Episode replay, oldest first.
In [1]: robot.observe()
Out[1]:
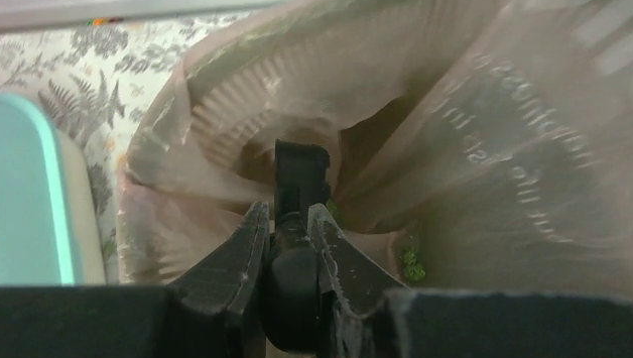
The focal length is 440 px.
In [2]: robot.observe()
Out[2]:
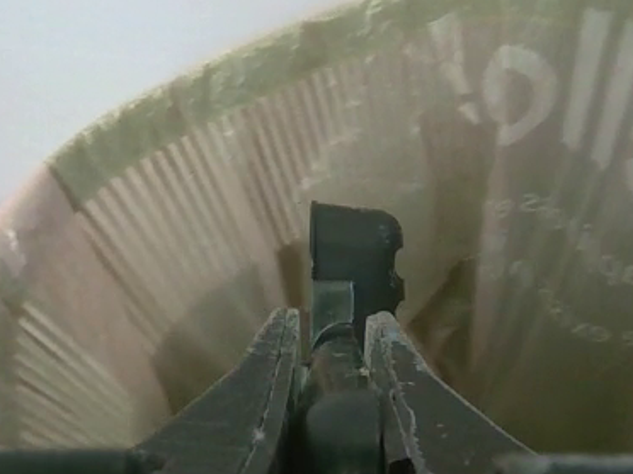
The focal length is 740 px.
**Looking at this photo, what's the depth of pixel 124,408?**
Roughly 265 mm from the viewpoint.

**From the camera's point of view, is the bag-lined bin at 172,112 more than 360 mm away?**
no

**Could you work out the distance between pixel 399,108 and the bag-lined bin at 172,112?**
Roughly 92 mm in a straight line.

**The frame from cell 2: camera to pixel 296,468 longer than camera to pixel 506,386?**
no

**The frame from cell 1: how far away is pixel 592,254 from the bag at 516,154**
I get 59 mm.

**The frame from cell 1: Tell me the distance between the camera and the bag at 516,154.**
Roughly 231 mm from the viewpoint.

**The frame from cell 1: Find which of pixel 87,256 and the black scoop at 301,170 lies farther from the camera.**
Pixel 87,256 sits farther back.

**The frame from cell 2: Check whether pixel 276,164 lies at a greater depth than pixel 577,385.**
no

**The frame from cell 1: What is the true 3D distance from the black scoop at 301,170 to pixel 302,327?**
approx 100 mm

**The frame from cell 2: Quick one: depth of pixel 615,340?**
The camera is 316 mm from pixel 615,340.

